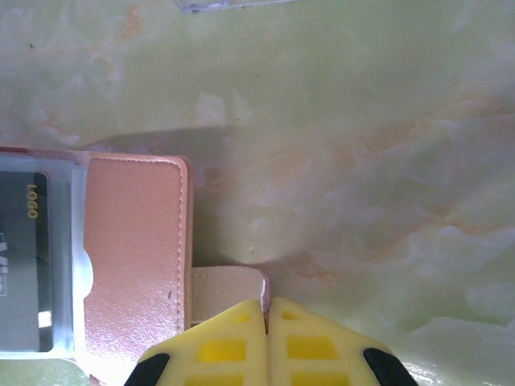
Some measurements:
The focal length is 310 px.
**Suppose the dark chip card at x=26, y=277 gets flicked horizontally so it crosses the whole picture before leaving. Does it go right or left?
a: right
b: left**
a: right

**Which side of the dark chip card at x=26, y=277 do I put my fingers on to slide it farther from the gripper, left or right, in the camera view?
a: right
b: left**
a: right

